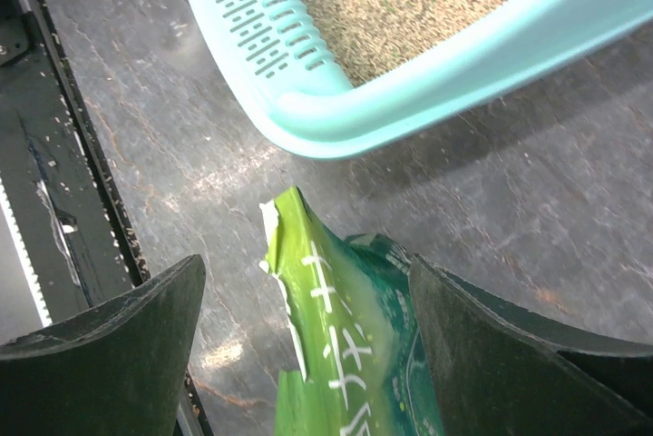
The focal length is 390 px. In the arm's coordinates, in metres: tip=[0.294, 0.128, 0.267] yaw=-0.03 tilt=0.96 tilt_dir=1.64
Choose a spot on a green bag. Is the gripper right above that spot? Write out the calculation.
Green bag: pixel (356, 392)
Spot straight below the gripper: (327, 258)
Gap right in the image ~ 0.015 m
Gap up in the image ~ -0.071 m
Image right, in the arm's axes = (cos(yaw), sin(yaw)) = (cos(-0.03), sin(-0.03)) = (1.000, -0.030)
Image up, in the arm's axes = (-sin(yaw), cos(yaw)) = (0.030, 1.000)
Move = gap right * image right + gap up * image up = 0.015 * (1.000, -0.030) + (-0.071) * (0.030, 1.000) = (0.013, -0.071) m
Goal = tip + move = (0.294, 0.128) + (0.013, -0.071) = (0.307, 0.057) m
Length of the move = sqrt(0.013**2 + (-0.071)**2) = 0.072 m
Lined up (within 0.02 m)? 0.072 >= 0.02, so no
